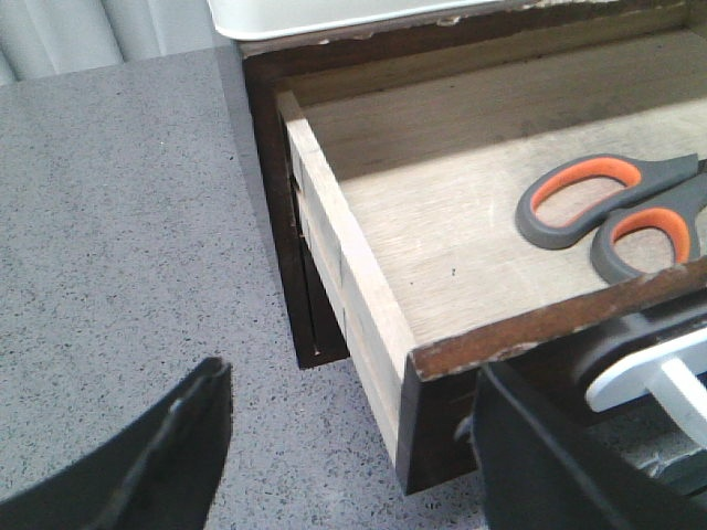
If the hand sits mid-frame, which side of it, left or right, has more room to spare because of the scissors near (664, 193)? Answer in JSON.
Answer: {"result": "left"}
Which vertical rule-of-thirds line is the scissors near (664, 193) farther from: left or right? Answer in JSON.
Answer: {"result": "left"}
